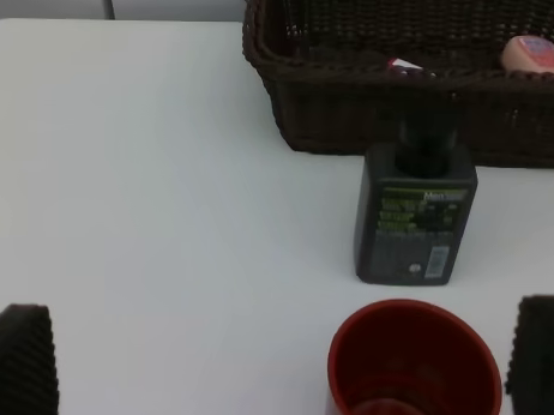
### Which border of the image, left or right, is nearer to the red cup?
Right

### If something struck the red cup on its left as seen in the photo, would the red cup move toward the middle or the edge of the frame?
The edge

